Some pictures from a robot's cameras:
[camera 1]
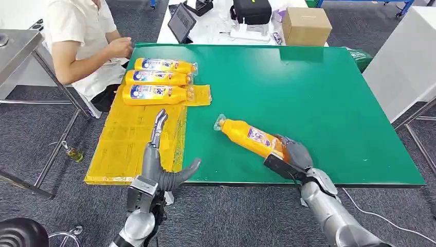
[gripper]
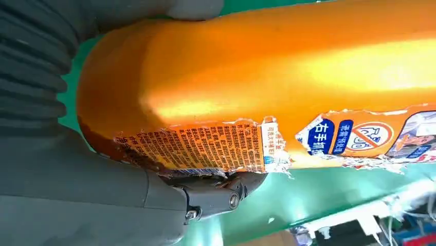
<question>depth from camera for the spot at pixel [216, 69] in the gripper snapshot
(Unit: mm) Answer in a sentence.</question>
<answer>The range from the camera to the spot at pixel [216, 69] in the gripper snapshot is 81 mm.</answer>
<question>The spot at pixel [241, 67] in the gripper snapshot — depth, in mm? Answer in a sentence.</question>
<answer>The distance from the camera to the spot at pixel [241, 67] in the gripper snapshot is 79 mm.</answer>
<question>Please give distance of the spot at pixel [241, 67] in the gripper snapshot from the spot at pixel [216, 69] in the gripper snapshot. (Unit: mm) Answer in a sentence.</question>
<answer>The vector from the spot at pixel [241, 67] in the gripper snapshot to the spot at pixel [216, 69] in the gripper snapshot has a length of 9 mm.</answer>
